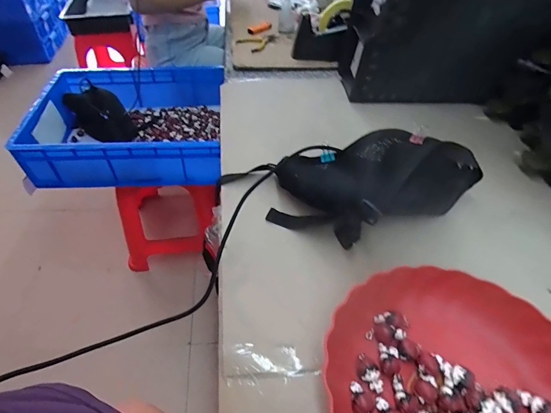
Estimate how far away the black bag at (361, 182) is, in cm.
45.7
